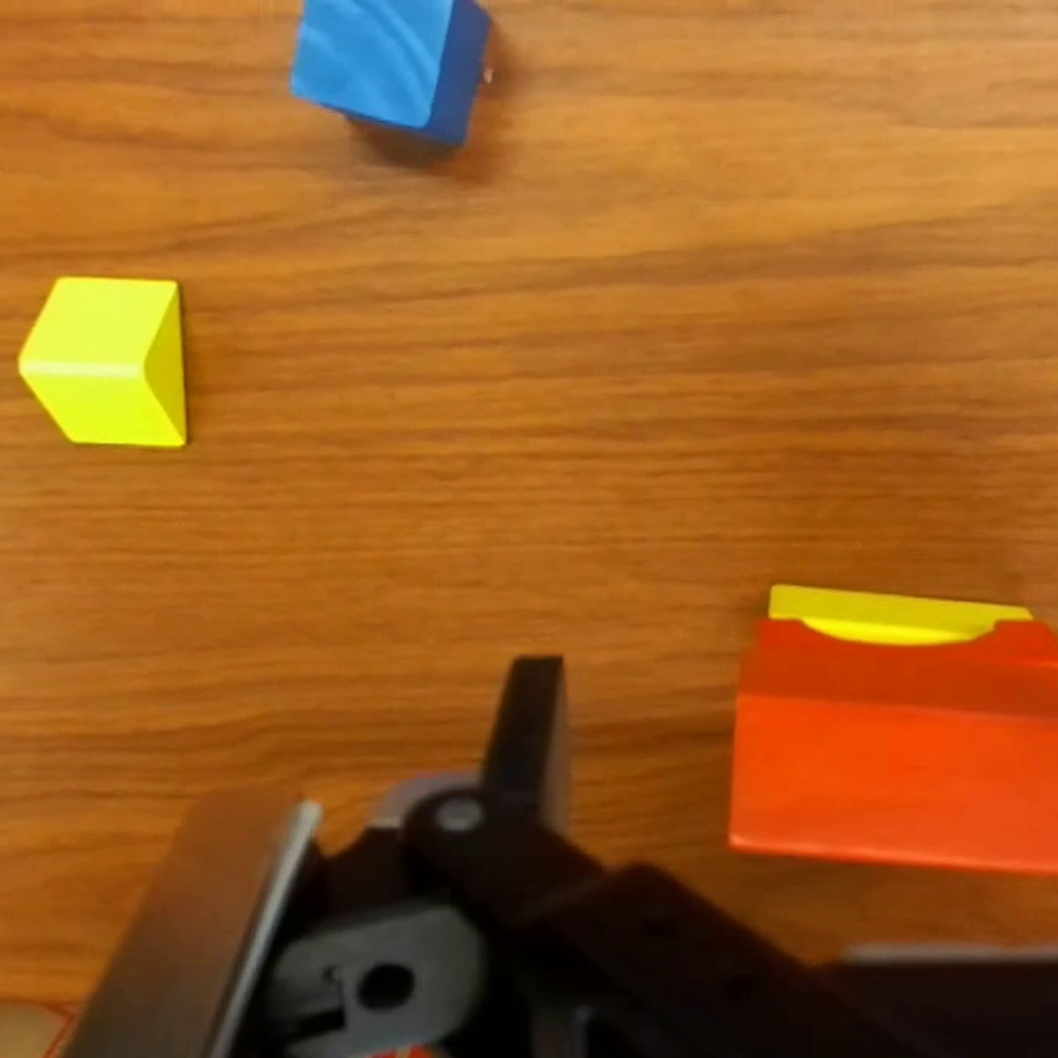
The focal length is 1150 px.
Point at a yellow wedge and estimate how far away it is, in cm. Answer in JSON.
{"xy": [102, 363], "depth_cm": 26.2}
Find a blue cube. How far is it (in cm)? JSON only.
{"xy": [391, 62], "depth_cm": 23.6}
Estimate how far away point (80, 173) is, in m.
0.276
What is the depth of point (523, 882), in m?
0.102
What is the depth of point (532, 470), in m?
0.284
